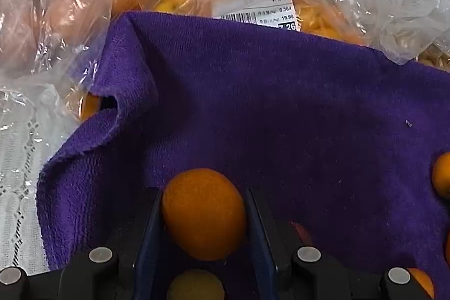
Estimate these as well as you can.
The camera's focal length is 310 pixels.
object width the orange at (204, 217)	3.0 centimeters
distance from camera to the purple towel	18.5 centimeters
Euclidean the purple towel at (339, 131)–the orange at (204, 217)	12.3 centimeters
